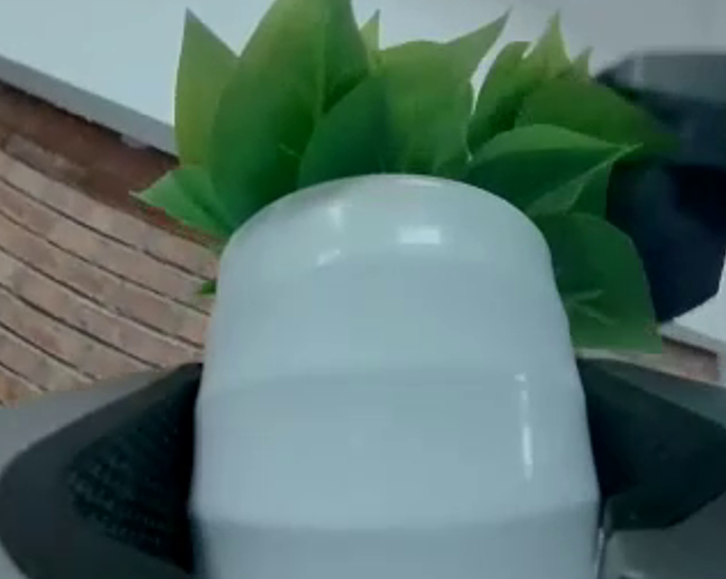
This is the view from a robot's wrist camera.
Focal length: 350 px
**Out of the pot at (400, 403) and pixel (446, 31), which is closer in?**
the pot at (400, 403)

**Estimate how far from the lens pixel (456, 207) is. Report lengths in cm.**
7.9 centimetres

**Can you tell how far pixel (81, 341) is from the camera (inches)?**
20.3 inches

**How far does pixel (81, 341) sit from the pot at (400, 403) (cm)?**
66.5 centimetres

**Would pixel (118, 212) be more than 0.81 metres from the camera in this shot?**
no

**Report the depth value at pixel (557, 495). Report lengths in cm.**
6.1 centimetres

